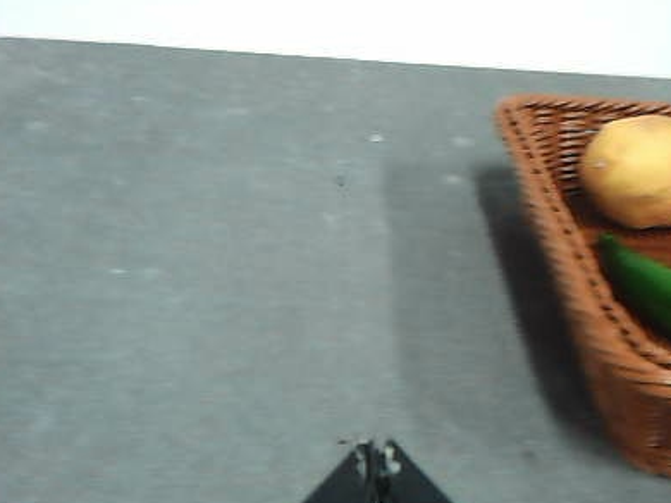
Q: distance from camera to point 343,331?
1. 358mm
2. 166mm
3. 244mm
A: 1. 358mm
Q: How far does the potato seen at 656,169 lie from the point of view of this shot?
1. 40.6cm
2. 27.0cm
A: 1. 40.6cm
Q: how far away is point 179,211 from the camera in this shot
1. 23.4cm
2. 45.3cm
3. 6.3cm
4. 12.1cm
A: 2. 45.3cm
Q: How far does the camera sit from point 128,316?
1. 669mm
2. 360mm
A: 2. 360mm
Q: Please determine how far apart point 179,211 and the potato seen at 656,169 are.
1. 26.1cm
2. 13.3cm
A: 1. 26.1cm
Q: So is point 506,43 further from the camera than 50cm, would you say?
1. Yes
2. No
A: 1. Yes
